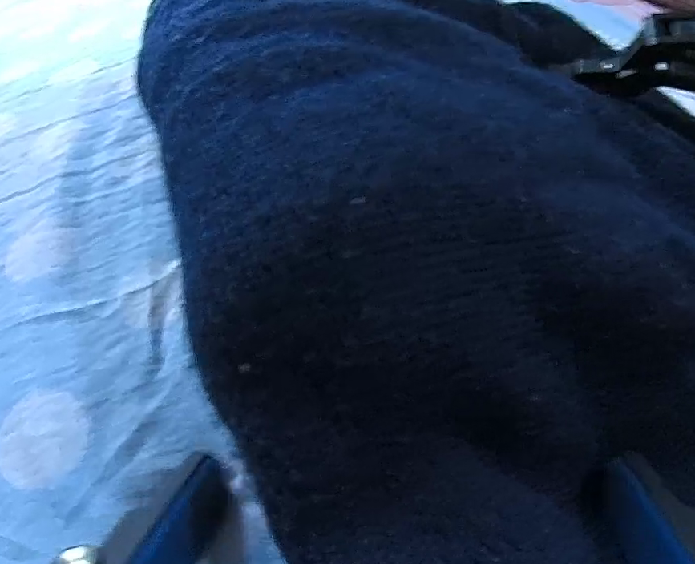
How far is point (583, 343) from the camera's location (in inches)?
3.68

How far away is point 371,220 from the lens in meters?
0.083

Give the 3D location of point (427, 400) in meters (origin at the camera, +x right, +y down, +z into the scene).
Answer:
(0.014, 0.021, 0.083)

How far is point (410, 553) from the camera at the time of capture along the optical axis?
7.3 centimetres

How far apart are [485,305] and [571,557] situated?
5.3 cm

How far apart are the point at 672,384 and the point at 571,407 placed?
3.1 centimetres

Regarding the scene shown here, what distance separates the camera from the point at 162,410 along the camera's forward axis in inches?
4.90

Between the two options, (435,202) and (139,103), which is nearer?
(435,202)

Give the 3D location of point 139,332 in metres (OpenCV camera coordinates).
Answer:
(-0.064, 0.014, 0.140)

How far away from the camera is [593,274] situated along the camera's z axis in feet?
0.298

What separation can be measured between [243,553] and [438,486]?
0.180ft

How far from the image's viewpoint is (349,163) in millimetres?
86

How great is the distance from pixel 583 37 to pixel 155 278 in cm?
21.9

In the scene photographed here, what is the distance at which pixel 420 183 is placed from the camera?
8.6 cm

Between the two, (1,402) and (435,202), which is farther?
(1,402)

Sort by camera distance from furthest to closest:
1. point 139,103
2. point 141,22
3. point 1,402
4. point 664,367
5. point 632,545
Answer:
point 141,22 > point 139,103 > point 1,402 > point 664,367 > point 632,545

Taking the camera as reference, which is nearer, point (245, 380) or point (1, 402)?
point (245, 380)

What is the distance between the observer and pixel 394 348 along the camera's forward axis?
81 millimetres

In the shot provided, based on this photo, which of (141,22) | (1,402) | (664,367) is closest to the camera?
(664,367)

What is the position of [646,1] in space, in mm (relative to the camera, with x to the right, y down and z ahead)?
(489, -504, 624)

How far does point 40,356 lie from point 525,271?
140mm

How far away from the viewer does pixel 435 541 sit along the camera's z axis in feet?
0.242

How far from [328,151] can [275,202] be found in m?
0.014
